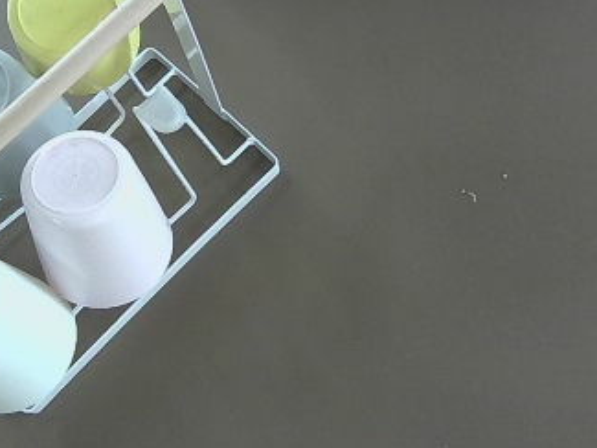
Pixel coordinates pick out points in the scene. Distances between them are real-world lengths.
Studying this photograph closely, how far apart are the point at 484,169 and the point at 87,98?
27.9 centimetres

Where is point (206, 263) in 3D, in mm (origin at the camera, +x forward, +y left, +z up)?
(561, 60, -26)

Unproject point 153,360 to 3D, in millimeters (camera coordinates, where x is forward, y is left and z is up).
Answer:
(545, 92, -87)

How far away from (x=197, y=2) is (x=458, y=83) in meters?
0.197

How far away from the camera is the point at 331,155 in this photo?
57.8cm

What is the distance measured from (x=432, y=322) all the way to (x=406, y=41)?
0.646ft

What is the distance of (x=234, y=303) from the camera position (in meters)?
0.553

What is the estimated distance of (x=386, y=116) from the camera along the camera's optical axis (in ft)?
1.915

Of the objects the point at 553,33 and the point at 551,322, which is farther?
the point at 553,33

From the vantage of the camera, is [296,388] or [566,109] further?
[566,109]

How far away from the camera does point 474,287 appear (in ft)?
1.803

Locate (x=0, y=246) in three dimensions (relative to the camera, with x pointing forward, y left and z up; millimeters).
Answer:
(570, 201, -16)

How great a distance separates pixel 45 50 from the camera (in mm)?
443

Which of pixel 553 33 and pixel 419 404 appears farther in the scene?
pixel 553 33

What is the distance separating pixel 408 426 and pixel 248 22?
29.7 cm

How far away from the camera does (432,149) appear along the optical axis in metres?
0.576

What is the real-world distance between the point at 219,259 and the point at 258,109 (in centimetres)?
11.0

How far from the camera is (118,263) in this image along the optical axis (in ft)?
1.439

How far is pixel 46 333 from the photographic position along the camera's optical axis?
1.433 ft

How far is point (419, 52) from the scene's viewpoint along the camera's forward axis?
596mm

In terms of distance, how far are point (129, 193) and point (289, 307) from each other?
0.553ft
